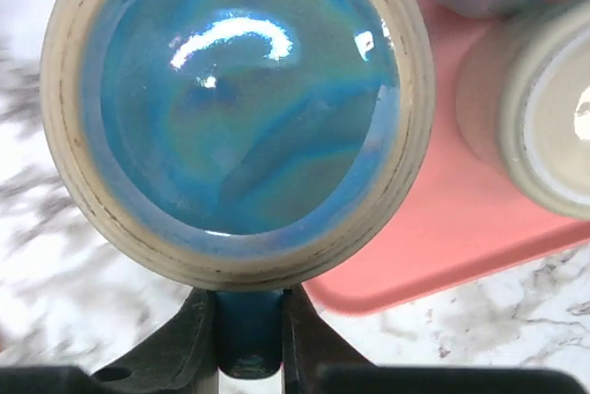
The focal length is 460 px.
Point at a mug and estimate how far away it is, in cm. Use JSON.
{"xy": [550, 86], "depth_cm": 16.1}
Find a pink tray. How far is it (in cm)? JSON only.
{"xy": [464, 225], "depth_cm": 27.0}
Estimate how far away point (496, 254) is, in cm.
27.1
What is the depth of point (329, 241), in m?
0.098
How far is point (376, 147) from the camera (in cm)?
9.8
